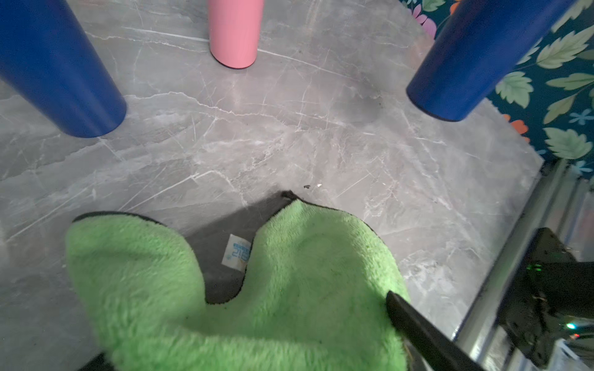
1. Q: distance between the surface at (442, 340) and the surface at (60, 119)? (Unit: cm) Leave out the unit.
30.2
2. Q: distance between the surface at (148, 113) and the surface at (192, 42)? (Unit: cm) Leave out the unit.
12.3
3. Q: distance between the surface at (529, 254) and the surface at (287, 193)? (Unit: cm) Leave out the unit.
37.2
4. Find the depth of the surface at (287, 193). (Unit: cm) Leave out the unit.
24.8
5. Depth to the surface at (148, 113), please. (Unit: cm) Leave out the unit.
23.7
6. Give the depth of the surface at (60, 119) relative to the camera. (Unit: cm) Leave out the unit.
18.9
